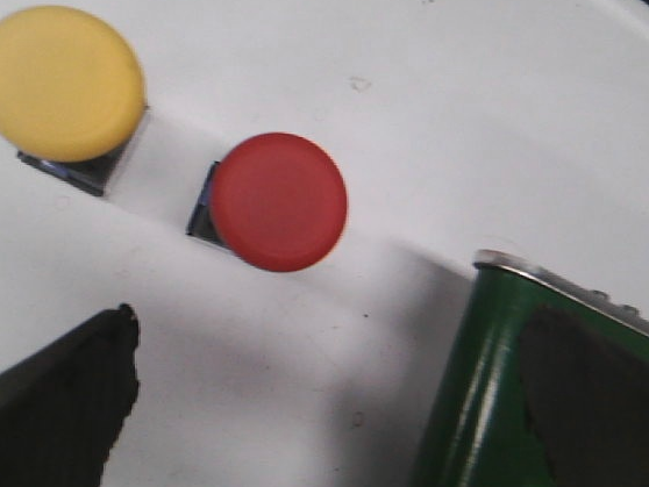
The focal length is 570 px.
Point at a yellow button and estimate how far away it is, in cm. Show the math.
Pixel: (58, 79)
Opposite edges: (60, 6), (60, 160)
Apparent span = 160 - 6 = 154 px
Physical span: about 3.8 cm
Distance from the camera = focal length * physical span / apparent span = 570 * 3.8 / 154 = 14.1 cm
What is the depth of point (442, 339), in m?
0.25
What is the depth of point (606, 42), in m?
0.29
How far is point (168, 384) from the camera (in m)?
0.21
